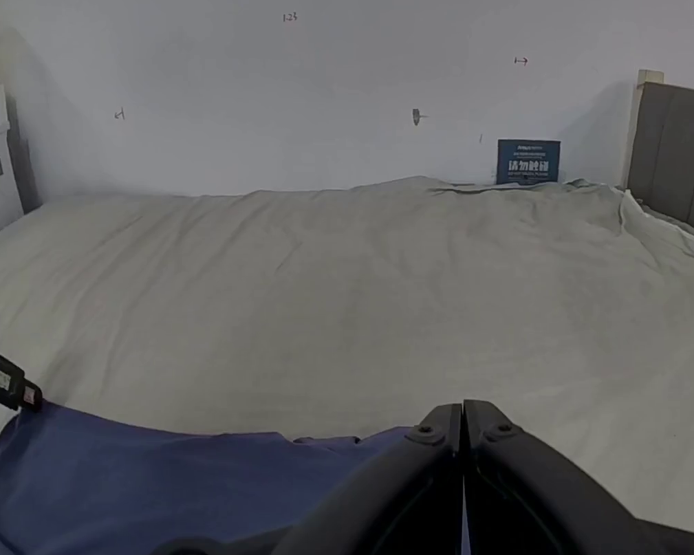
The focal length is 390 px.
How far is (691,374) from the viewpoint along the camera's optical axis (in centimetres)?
30.5

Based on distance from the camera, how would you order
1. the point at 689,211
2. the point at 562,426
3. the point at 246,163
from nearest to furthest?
the point at 562,426, the point at 689,211, the point at 246,163

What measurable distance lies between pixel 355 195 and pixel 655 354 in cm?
77.5

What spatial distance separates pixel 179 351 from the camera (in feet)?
1.668

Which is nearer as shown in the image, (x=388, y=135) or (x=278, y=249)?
(x=278, y=249)

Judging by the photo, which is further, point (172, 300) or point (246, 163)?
point (246, 163)

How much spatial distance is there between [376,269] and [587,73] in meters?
0.788

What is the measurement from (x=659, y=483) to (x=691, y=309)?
28.4cm

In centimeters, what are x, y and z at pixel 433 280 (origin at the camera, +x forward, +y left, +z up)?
(57.2, -12.8, -0.5)

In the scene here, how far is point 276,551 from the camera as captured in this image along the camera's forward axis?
0.187ft

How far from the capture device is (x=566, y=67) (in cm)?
79.8

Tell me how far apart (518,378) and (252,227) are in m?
0.637

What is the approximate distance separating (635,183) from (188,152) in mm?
1280

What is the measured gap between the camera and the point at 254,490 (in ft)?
1.076

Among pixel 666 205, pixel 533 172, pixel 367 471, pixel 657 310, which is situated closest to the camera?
pixel 367 471

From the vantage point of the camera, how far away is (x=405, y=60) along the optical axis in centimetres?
89.5

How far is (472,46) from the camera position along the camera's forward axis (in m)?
0.836

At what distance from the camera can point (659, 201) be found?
64.2 centimetres

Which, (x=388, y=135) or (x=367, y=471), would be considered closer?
(x=367, y=471)

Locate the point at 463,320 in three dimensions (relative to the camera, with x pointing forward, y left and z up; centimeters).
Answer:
(48.0, -14.6, -5.7)

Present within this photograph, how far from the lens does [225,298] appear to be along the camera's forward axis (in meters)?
0.607

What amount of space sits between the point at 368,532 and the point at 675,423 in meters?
0.385

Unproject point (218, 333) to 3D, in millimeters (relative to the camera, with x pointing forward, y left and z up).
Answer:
(533, 180, -77)
